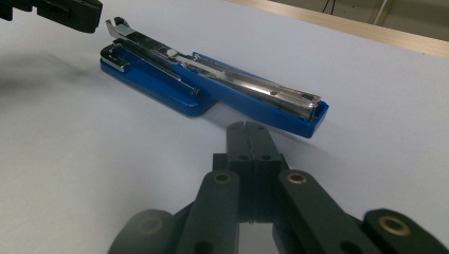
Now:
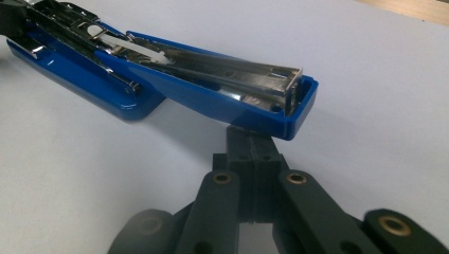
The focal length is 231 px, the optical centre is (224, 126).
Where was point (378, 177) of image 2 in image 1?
[386, 162]
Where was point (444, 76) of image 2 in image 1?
[441, 95]
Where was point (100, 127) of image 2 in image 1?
[168, 120]
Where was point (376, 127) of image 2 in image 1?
[384, 128]
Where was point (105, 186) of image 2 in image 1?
[175, 159]
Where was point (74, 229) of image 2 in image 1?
[156, 184]
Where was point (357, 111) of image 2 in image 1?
[368, 117]
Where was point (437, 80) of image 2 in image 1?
[435, 97]
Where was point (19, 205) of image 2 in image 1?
[116, 167]
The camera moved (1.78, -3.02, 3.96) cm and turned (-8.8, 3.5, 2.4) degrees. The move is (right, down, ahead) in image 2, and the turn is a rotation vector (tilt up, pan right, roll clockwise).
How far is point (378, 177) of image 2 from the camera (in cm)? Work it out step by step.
In image 1: (386, 162)
Lens distortion: small
With the camera's turn undone = (386, 162) rotated by (8.8, -3.5, -2.4) degrees = (365, 119)
Parallax in y = 119 − 177 = -58 px
Pixels from centre = 119 − 126 = -7 px
Depth = (focal length × move down − pixels from centre × move ahead) ÷ parallax = (231 × (-3.02) − (-7) × 3.96) ÷ (-58) = (-697.62 − (-27.72)) ÷ (-58) = -669.9 ÷ (-58) = 11.5 cm
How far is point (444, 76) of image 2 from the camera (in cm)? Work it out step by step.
In image 1: (441, 95)
Lens distortion: small
With the camera's turn undone = (441, 95) rotated by (8.8, -3.5, -2.4) degrees = (421, 52)
Parallax in y = 52 − 76 = -24 px
Pixels from centre = 52 − 126 = -74 px
Depth = (focal length × move down − pixels from centre × move ahead) ÷ parallax = (231 × (-3.02) − (-74) × 3.96) ÷ (-24) = (-697.62 − (-293.04)) ÷ (-24) = -404.58 ÷ (-24) = 16.9 cm
